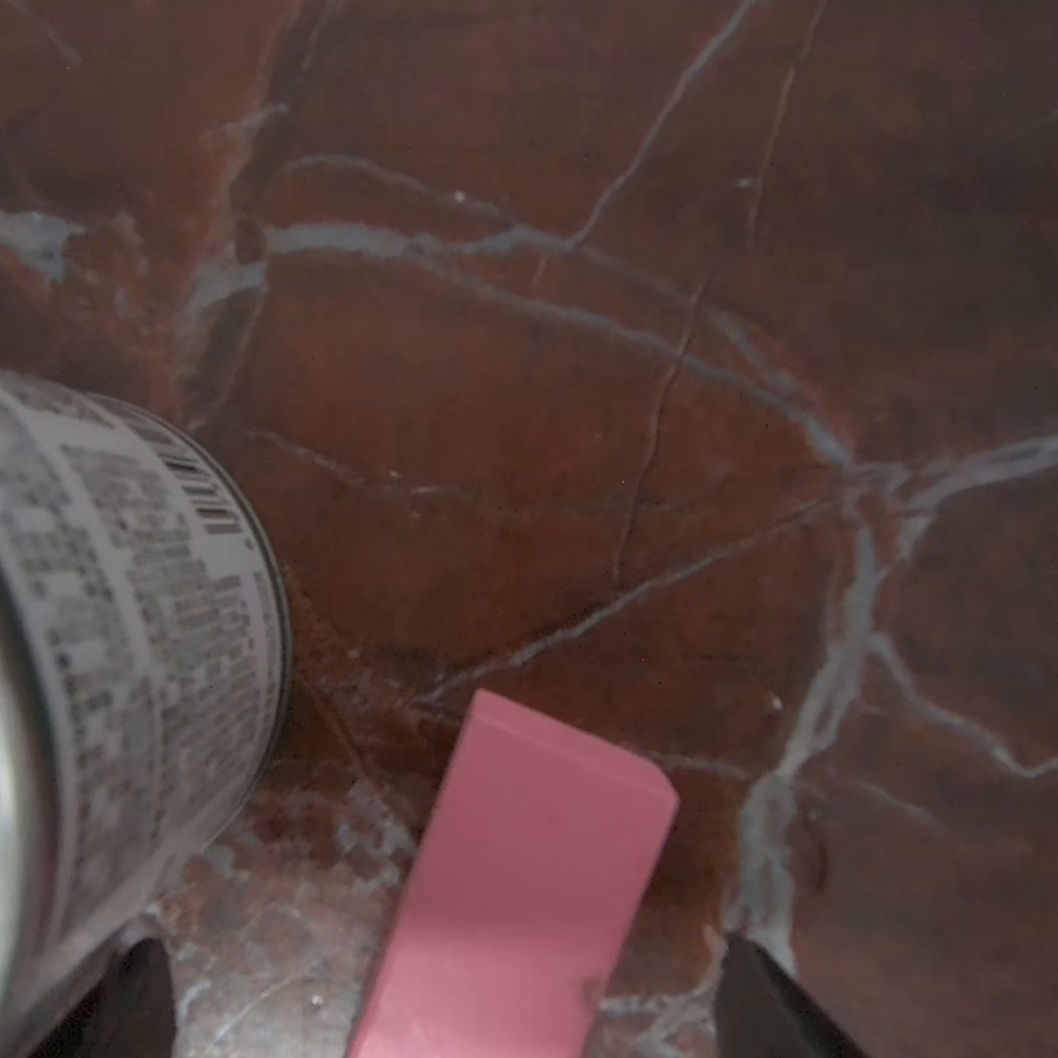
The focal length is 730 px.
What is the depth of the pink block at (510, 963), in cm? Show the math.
Actual span ≈ 2.8 cm
Edges: (397, 920), (599, 997)
Apparent span = sqrt((599 - 397)^2 + (997 - 920)^2) = 216 px
Depth = focal length * actual span / apparent span = 730 * 2.8 / 216 = 9.5 cm
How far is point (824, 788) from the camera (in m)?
0.106
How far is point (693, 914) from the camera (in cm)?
10.8
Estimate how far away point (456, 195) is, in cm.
10.8
